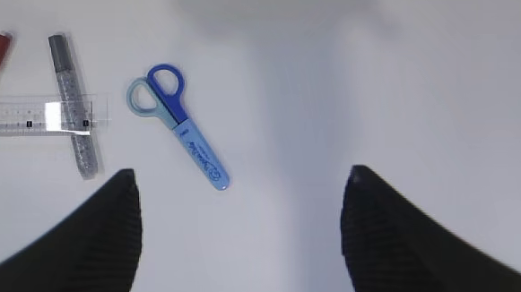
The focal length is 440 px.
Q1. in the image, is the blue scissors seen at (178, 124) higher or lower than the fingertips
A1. Higher.

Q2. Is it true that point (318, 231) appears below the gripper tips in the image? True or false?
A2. True.

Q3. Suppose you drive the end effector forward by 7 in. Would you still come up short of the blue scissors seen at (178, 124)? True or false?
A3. True.

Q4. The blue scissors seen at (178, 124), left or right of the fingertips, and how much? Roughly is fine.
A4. 5 cm to the left.

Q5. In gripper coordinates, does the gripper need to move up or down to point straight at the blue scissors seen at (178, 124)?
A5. Down.

